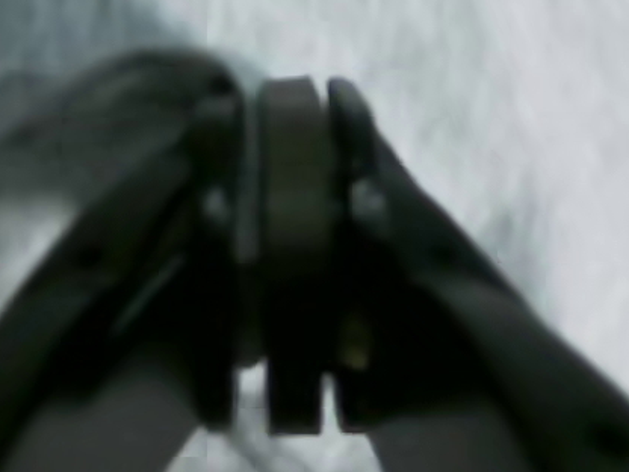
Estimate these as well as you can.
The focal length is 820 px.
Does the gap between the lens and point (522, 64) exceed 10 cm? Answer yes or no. Yes.
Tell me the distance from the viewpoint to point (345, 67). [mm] Roughly 172 mm.
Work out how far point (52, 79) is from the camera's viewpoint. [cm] Roughly 15 cm.
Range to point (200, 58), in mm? Roughly 161 mm.
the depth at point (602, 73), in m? Roughly 0.19 m.
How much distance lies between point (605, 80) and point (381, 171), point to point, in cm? Roughly 12 cm.
